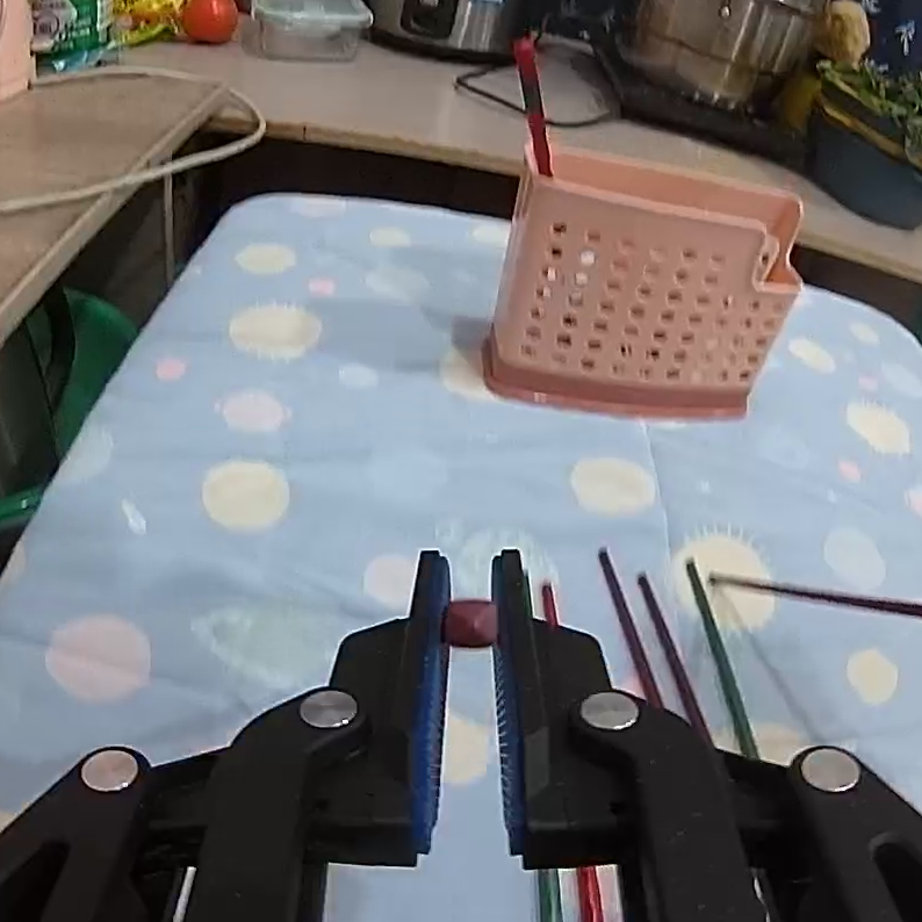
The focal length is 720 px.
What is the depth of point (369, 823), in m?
0.060
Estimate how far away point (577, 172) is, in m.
0.416
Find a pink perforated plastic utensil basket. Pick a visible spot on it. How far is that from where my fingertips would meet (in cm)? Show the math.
Where the fingertips would meet: pixel (468, 570), depth ≈ 13.1 cm
Pink perforated plastic utensil basket: pixel (652, 288), depth ≈ 40.1 cm
Forward = object depth − fingertip depth = 40.1 − 13.1 = 27.0 cm
Right of the fingertips ≈ 10.5 cm
Down from the fingertips ≈ -9.0 cm
Total distance = √(forward² + right² + down²) = √(27.0² + 10.5² + (-9.0)²) = 30.3 cm
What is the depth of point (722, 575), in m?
0.364
